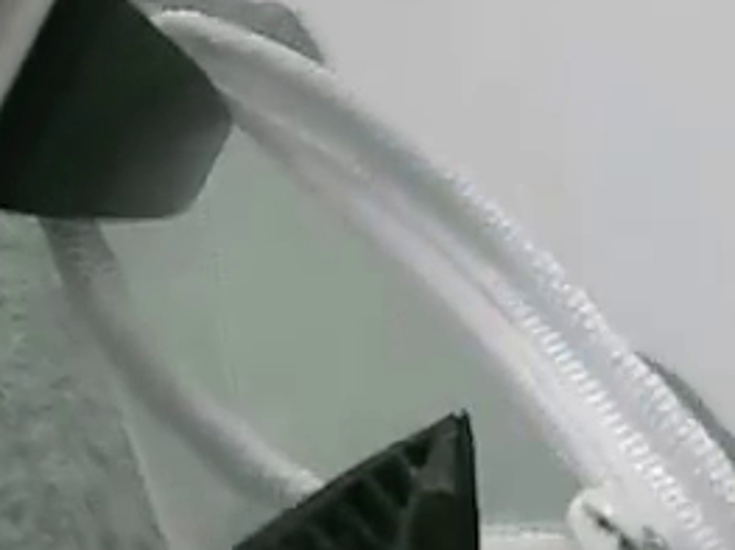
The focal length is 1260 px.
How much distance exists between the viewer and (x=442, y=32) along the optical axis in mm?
627

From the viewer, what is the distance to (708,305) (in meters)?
0.511

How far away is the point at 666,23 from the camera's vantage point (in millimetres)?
522

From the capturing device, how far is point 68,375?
0.405 m

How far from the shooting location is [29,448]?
379 mm

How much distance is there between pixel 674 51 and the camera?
1.703 feet

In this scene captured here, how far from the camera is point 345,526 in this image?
111 millimetres
